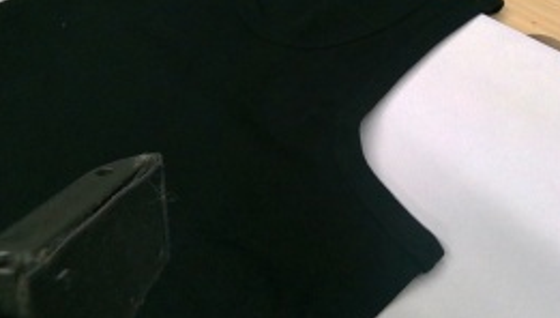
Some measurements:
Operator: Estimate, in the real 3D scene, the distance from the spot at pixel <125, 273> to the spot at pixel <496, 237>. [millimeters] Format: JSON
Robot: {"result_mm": 210}
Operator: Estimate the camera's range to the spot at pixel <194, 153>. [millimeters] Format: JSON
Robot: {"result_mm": 287}
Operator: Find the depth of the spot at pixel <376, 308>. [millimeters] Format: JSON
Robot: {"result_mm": 223}
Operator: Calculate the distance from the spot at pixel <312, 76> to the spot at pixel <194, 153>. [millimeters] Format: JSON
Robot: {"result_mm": 91}
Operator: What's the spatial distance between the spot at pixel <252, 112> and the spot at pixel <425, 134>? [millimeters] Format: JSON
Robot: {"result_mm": 109}
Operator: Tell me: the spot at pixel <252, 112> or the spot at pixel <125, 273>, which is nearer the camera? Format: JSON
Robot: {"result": "spot at pixel <125, 273>"}
